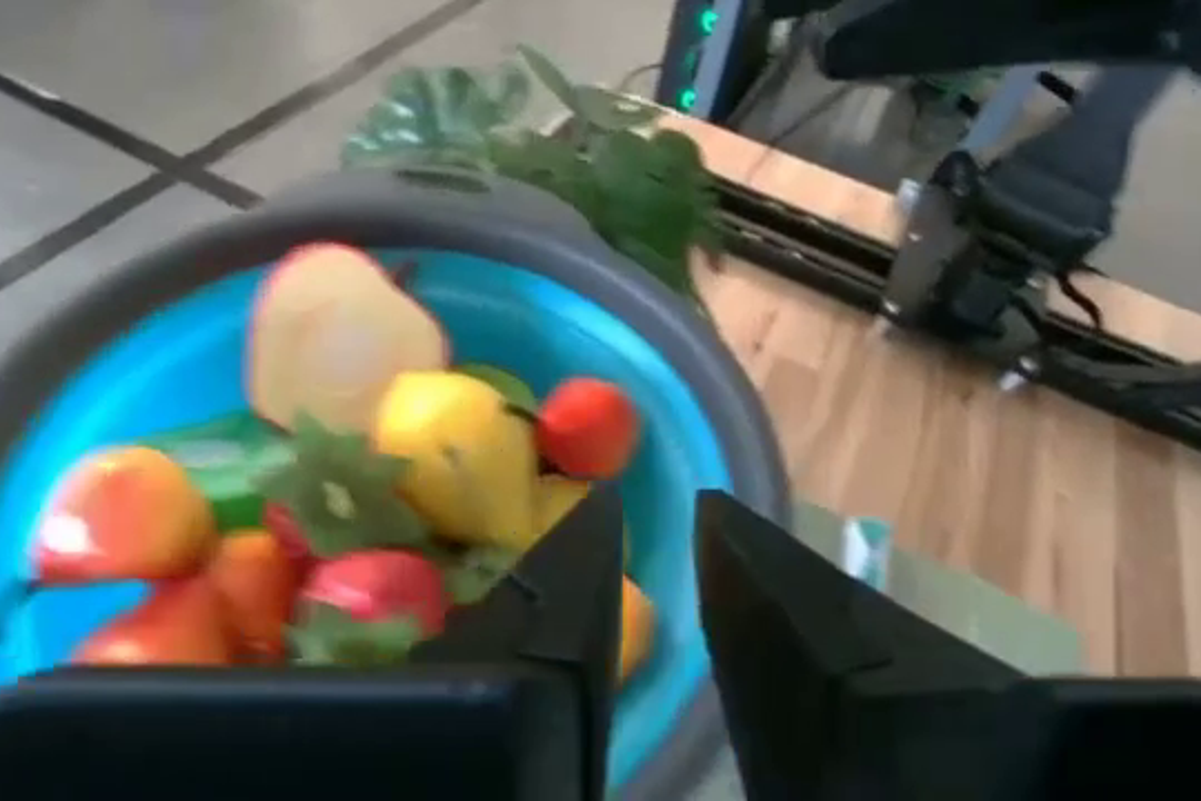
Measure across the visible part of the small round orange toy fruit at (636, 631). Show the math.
Actual size ≈ 2.0 cm
Edge pixels: (635, 671), (639, 589)
Size in pixels = √((639 - 635)² + (671 - 589)²) = 82 px
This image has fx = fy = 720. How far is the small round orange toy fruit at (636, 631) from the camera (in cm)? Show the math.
Distance = focal length · actual size / size in pixels = 720 · 2.0 / 82 = 17.6 cm
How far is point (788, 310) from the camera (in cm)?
57.8
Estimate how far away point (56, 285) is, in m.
1.600
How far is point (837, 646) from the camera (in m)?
0.062
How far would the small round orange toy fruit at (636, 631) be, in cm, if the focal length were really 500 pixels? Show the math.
Distance = focal length · actual size / size in pixels = 500 · 2.0 / 82 = 12.2 cm
